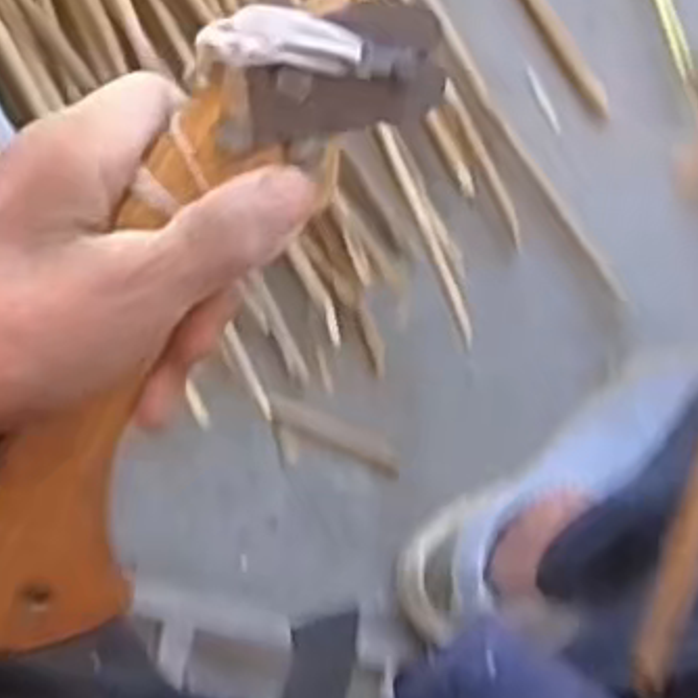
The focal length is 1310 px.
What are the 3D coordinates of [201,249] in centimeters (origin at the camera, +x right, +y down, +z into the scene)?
(-4.0, -2.6, 35.2)

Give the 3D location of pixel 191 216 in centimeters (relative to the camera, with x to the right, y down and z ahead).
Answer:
(-4.3, -3.6, 35.4)

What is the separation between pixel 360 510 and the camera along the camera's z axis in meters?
0.923

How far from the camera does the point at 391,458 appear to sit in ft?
3.040

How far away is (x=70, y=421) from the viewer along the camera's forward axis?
372 millimetres

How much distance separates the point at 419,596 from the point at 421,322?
0.193 meters

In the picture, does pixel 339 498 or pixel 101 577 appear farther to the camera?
pixel 339 498

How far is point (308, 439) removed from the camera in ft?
3.000

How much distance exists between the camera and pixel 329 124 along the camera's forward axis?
1.214ft

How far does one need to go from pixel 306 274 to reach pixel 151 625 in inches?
10.22

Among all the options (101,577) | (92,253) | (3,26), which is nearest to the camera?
(92,253)

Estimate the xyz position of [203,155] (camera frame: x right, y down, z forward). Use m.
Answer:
(-0.040, -0.053, 0.366)

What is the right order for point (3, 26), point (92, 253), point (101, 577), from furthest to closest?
point (3, 26) > point (101, 577) > point (92, 253)

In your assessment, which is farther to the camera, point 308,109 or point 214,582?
point 214,582

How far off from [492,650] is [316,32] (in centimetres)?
23.9

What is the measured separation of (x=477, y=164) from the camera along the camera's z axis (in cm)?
92.2

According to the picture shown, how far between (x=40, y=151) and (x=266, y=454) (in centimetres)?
57.9

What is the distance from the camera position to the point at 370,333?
92.2 centimetres

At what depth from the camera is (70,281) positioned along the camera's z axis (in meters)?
0.340

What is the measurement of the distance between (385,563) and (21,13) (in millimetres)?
451

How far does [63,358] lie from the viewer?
33.9cm

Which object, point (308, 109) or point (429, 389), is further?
point (429, 389)

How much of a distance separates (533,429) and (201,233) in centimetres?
60.2
